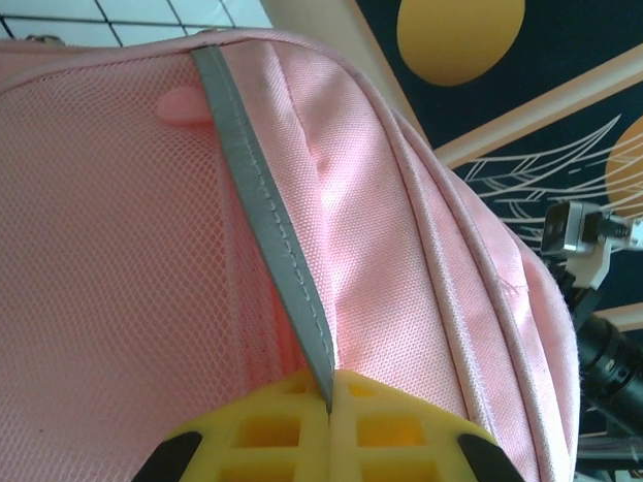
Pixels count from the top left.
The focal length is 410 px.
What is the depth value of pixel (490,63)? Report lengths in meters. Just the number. 0.598
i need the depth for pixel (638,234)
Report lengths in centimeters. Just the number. 29.2
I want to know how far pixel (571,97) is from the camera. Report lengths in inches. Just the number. 22.3
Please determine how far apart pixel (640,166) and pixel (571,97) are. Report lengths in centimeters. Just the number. 13.2
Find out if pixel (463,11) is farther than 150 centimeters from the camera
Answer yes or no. No.
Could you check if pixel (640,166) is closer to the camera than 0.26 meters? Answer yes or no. No.
